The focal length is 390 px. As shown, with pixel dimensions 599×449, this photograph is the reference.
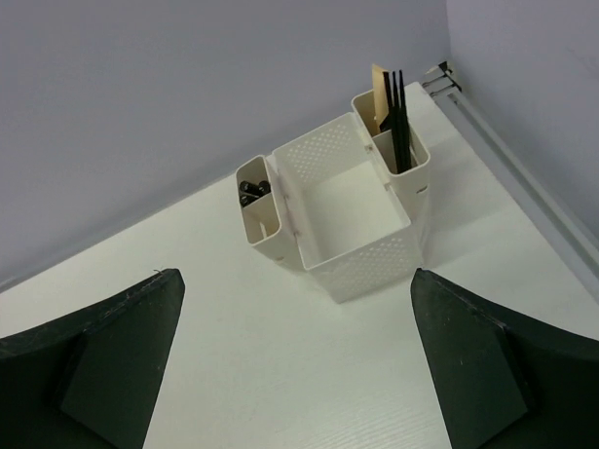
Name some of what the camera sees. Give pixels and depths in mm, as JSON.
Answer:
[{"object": "metal rail", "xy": [512, 176], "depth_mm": 490}, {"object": "white box", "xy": [371, 259], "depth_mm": 408}, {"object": "tan flat stick", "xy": [378, 89], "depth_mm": 422}]

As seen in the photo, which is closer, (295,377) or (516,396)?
(516,396)

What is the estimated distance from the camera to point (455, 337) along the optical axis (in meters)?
0.107

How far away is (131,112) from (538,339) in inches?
24.64

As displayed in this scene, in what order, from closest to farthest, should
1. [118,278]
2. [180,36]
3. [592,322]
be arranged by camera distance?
[592,322], [180,36], [118,278]

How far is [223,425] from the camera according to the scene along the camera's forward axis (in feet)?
1.480

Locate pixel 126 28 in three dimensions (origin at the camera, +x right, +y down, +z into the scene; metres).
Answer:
(-0.227, -0.256, 0.494)

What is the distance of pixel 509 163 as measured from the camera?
50.5 centimetres

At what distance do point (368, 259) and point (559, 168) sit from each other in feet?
0.880

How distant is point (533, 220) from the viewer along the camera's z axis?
0.441 m

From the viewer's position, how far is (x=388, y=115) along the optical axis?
40.7 centimetres

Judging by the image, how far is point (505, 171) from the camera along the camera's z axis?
0.496 metres

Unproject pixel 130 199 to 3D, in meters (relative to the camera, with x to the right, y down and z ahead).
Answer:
(-0.321, -0.048, 0.721)

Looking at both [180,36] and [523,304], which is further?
[180,36]

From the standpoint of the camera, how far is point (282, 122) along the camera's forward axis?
2.185ft

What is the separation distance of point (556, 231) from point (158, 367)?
45.1cm

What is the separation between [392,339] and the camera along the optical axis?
42.6 cm

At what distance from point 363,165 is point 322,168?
0.062 metres
